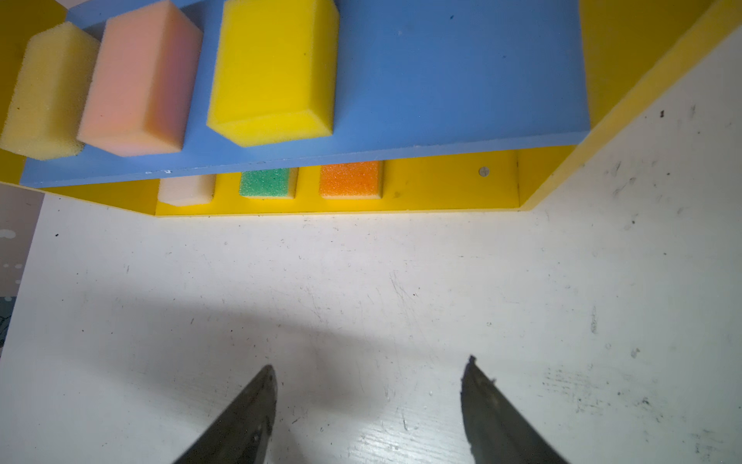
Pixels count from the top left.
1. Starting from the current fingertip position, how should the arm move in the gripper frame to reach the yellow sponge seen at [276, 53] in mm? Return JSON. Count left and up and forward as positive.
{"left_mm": 50, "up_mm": 104, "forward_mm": 112}
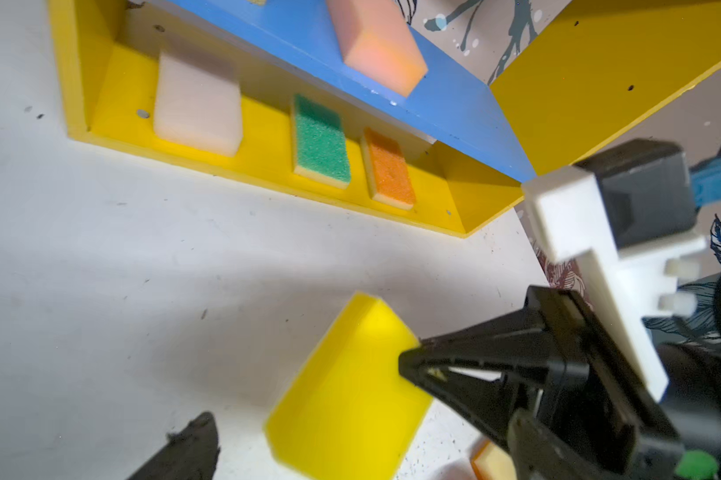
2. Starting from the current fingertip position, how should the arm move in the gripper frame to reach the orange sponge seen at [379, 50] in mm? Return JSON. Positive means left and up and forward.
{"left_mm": -18, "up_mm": 118, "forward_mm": 220}
